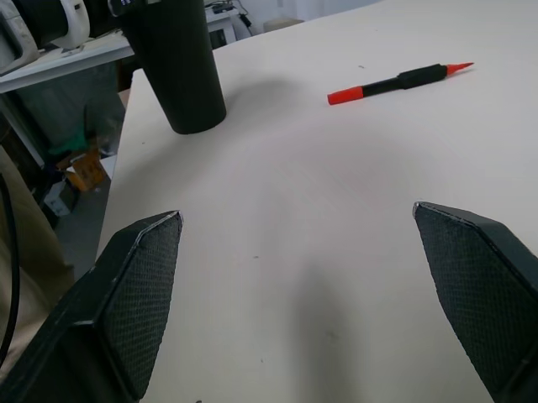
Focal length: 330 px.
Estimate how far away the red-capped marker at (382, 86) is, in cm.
30.3
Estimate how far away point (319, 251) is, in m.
0.179
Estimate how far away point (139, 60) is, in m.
0.296
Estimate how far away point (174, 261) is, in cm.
9.4
